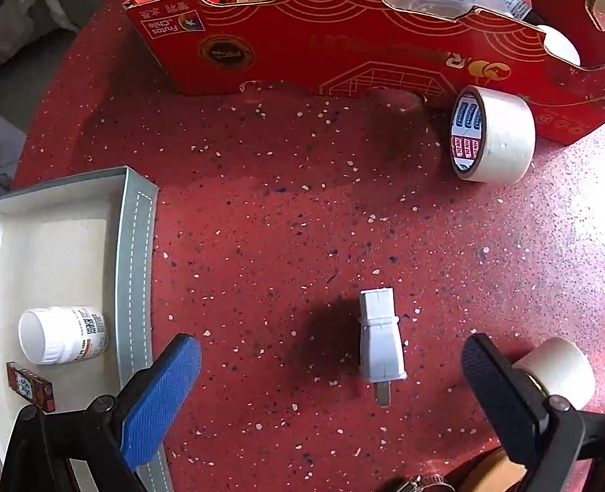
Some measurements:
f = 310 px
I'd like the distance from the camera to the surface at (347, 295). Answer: 6.3 in
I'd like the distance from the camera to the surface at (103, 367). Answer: 6.3 in
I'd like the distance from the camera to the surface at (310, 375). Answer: 6.1 in
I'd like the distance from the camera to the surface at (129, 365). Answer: 5.6 in
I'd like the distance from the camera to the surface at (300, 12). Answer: 4.3 in
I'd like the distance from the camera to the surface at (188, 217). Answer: 6.9 in
